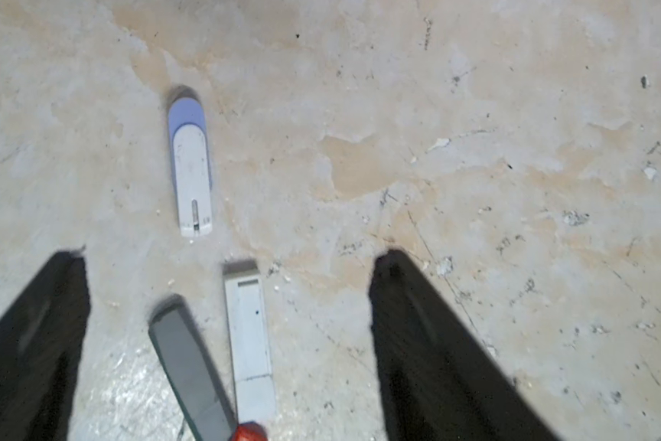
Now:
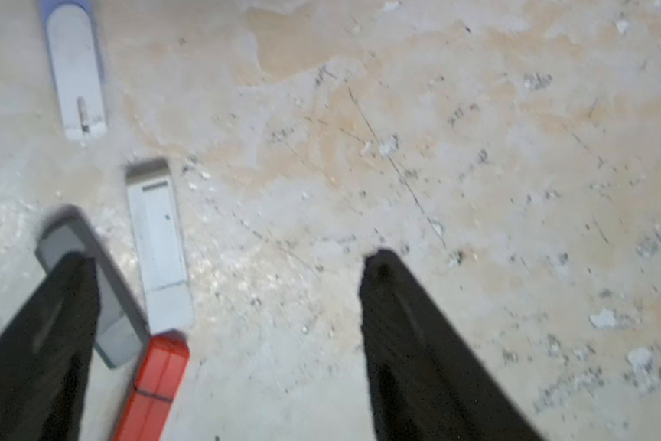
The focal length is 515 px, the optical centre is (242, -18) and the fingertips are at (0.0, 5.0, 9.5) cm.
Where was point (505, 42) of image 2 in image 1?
[544, 180]
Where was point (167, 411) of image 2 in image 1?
out of view
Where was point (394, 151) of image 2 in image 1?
[449, 272]
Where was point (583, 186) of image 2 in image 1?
[628, 324]
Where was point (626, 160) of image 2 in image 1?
out of view
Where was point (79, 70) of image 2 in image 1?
[194, 177]
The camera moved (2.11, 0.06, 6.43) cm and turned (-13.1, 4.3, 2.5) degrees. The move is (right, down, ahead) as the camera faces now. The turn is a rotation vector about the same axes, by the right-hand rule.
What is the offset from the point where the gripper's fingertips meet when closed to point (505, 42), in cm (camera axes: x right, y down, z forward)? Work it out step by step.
Same point in image 1: (544, 180)
Lens distortion: small, but non-square pixels can throw off triangulation
Depth ≈ 23.3 cm
Right of the camera ≈ 12.0 cm
Down from the camera ≈ 2.5 cm
From the fingertips = (right, down, depth) − fingertips = (12.0, 2.5, 23.3) − (0.0, 5.0, 9.5) = (12.0, -2.5, 13.8) cm
If I closed now, would that point be between the fingertips? no
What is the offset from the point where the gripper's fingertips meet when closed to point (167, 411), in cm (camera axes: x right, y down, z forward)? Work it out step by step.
Same point in image 1: out of view, so can't triangulate
Depth ≈ 19.7 cm
Right of the camera ≈ -2.8 cm
Down from the camera ≈ 15.4 cm
From the fingertips = (right, down, depth) − fingertips = (-2.8, 15.4, 19.7) − (0.0, 5.0, 9.5) = (-2.8, 10.4, 10.2) cm
If I closed now, would that point be between the fingertips? no
